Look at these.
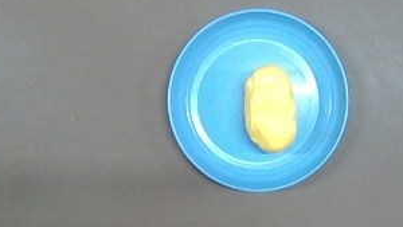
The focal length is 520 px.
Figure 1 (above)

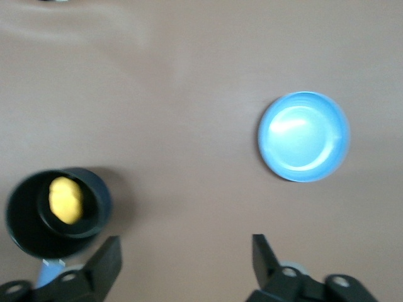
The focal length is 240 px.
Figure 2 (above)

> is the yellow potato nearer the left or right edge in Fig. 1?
right
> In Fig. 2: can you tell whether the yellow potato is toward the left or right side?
left
